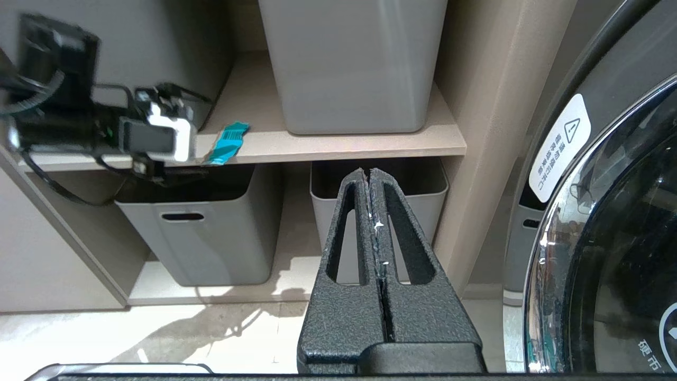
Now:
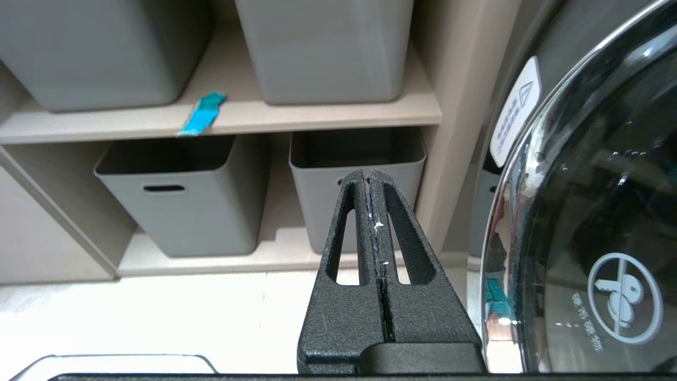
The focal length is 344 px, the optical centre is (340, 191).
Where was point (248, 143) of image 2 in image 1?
[265, 174]
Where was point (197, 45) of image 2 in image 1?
[220, 76]
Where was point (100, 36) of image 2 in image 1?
[132, 68]
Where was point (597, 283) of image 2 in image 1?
[670, 331]
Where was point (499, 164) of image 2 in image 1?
[542, 199]
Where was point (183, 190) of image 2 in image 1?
[201, 219]
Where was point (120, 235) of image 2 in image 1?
[133, 263]
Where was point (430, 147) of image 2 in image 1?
[452, 178]
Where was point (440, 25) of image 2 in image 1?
[465, 59]
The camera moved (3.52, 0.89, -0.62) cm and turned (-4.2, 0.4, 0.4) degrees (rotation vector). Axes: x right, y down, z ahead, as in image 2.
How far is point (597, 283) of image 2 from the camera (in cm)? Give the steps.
In image 1: (670, 331)
Lens distortion: small
Corrected for the turn = (670, 331) rotated by (4.2, -0.4, -0.4) degrees = (658, 299)
Parallax in x = 658 − 597 = 61 px
Pixels from centre = 658 − 340 = 318 px
Depth = (focal length × move right − pixels from centre × move ahead) / parallax = (344 × 3.52 − 318 × (-0.62)) / 61 = (1210.88 − (-197.16)) / 61 = 1408.04 / 61 = 23.1 cm
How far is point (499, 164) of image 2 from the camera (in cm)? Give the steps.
In image 1: (542, 199)
Lens distortion: small
Corrected for the turn = (542, 199) rotated by (4.2, -0.4, -0.4) degrees = (539, 172)
Parallax in x = 539 − 499 = 40 px
Pixels from centre = 539 − 340 = 199 px
Depth = (focal length × move right − pixels from centre × move ahead) / parallax = (344 × 3.52 − 199 × (-0.62)) / 40 = (1210.88 − (-123.38)) / 40 = 1334.26 / 40 = 33.4 cm
